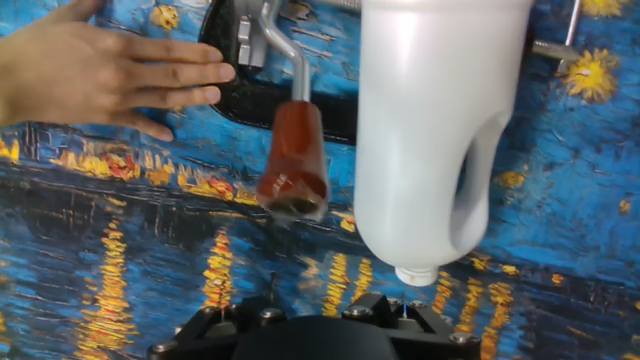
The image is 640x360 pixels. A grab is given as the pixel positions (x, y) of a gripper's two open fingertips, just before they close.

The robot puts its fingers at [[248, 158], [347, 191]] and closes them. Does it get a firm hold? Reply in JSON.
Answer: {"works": true}

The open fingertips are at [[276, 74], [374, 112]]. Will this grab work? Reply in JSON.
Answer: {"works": false, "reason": "misses"}

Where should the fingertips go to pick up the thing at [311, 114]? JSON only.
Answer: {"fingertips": [[246, 154], [347, 165]]}

